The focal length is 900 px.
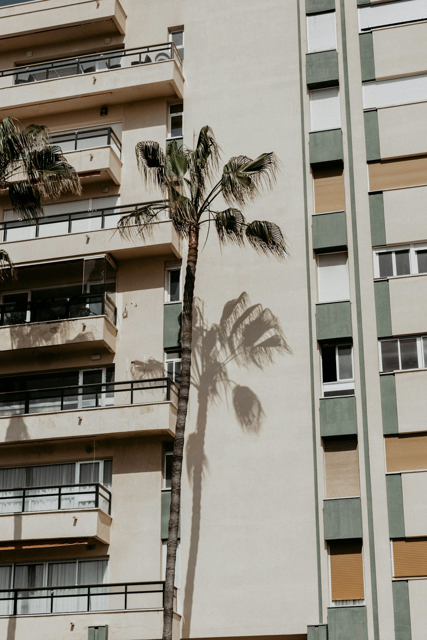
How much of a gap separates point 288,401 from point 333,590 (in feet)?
18.2

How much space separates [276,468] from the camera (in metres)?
26.1

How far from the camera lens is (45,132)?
2548cm

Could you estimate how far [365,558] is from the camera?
80.9 feet

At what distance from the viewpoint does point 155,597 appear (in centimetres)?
2364

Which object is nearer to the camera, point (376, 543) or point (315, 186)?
point (376, 543)

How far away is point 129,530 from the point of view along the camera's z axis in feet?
86.4

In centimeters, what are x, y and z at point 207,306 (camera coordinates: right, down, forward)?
(-18, -44, 2869)

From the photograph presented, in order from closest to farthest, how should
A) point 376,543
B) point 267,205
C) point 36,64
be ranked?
1. point 376,543
2. point 267,205
3. point 36,64

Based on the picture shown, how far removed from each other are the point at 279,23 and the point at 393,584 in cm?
1929

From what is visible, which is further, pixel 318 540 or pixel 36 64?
pixel 36 64

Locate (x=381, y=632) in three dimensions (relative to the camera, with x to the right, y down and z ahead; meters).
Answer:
(4.47, 8.34, 23.88)

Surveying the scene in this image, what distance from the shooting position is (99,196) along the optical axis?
103ft

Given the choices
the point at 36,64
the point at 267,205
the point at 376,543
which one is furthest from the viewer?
the point at 36,64

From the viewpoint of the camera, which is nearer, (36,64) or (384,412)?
(384,412)

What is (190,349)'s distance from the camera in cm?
2488

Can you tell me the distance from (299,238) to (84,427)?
8968mm

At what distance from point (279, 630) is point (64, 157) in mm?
16278

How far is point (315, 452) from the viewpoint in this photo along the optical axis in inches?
1024

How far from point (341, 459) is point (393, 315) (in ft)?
15.2

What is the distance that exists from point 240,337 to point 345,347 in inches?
129

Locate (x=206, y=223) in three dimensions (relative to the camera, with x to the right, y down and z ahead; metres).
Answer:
(-0.24, -3.22, 29.67)

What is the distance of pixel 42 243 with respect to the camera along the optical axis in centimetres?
2972
